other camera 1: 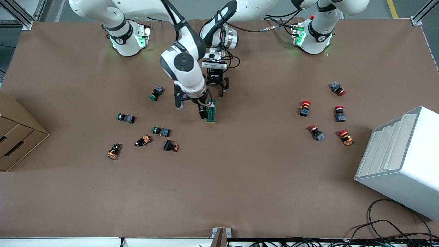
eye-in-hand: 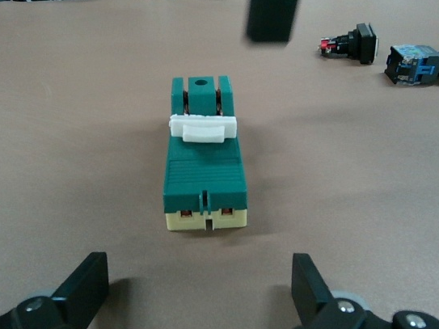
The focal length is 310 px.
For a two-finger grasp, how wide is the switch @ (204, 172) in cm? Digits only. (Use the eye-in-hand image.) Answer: 4.2
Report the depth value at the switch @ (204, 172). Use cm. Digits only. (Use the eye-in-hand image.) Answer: 16.8
